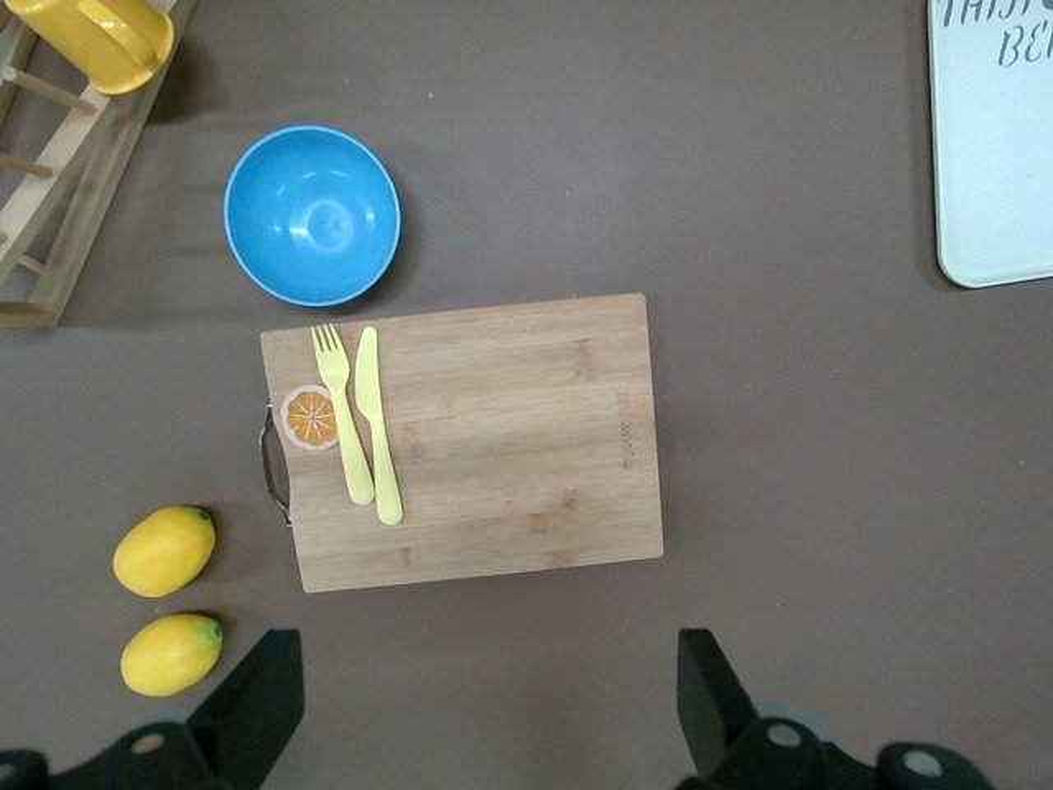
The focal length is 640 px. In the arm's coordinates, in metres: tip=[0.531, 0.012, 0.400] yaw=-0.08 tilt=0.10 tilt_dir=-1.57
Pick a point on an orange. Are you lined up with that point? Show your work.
Orange: at (308, 418)
Where the gripper would land: (516, 389)
Gap right in the picture: about -0.178 m
Gap up in the picture: about -0.020 m
Picture right, in the arm's axes = (cos(yaw), sin(yaw)) = (cos(-0.08), sin(-0.08)) = (0.997, -0.080)
Picture up, in the arm's axes = (-sin(yaw), cos(yaw)) = (0.080, 0.997)
Move = gap right * picture right + gap up * picture up = -0.178 * (0.997, -0.080) + (-0.020) * (0.080, 0.997) = (-0.179, -0.006) m
Goal = tip + move = (0.531, 0.012) + (-0.179, -0.006) = (0.352, 0.006) m
Length of the move = sqrt((-0.179)^2 + (-0.006)^2) = 0.179 m
Lined up (within 0.02 m)? 0.179 >= 0.02, so no
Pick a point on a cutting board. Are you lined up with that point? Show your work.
Cutting board: at (520, 404)
Where the gripper would land: (516, 389)
Gap right in the picture: about 0.004 m
Gap up in the picture: about -0.013 m
Picture right, in the arm's axes = (cos(yaw), sin(yaw)) = (cos(-0.08), sin(-0.08)) = (0.997, -0.080)
Picture up, in the arm's axes = (-sin(yaw), cos(yaw)) = (0.080, 0.997)
Move = gap right * picture right + gap up * picture up = 0.004 * (0.997, -0.080) + (-0.013) * (0.080, 0.997) = (0.003, -0.013) m
Goal = tip + move = (0.531, 0.012) + (0.003, -0.013) = (0.534, -0.001) m
Length of the move = sqrt(0.003^2 + (-0.013)^2) = 0.013 m
Lined up (within 0.02 m)? 0.013 < 0.02, so yes
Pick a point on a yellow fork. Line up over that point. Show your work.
Yellow fork: at (334, 366)
Where the gripper would land: (516, 389)
Gap right in the picture: about -0.152 m
Gap up in the picture: about 0.025 m
Picture right, in the arm's axes = (cos(yaw), sin(yaw)) = (cos(-0.08), sin(-0.08)) = (0.997, -0.080)
Picture up, in the arm's axes = (-sin(yaw), cos(yaw)) = (0.080, 0.997)
Move = gap right * picture right + gap up * picture up = -0.152 * (0.997, -0.080) + 0.025 * (0.080, 0.997) = (-0.150, 0.037) m
Goal = tip + move = (0.531, 0.012) + (-0.150, 0.037) = (0.381, 0.049) m
Length of the move = sqrt((-0.150)^2 + 0.037^2) = 0.154 m
Lined up already (within 0.02 m)? 0.154 >= 0.02, so no
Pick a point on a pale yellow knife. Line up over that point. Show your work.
Pale yellow knife: at (367, 366)
Where the gripper would land: (516, 389)
Gap right in the picture: about -0.125 m
Gap up in the picture: about 0.024 m
Picture right, in the arm's axes = (cos(yaw), sin(yaw)) = (cos(-0.08), sin(-0.08)) = (0.997, -0.080)
Picture up, in the arm's axes = (-sin(yaw), cos(yaw)) = (0.080, 0.997)
Move = gap right * picture right + gap up * picture up = -0.125 * (0.997, -0.080) + 0.024 * (0.080, 0.997) = (-0.123, 0.034) m
Goal = tip + move = (0.531, 0.012) + (-0.123, 0.034) = (0.408, 0.046) m
Length of the move = sqrt((-0.123)^2 + 0.034^2) = 0.128 m
Lined up already (within 0.02 m)? 0.128 >= 0.02, so no
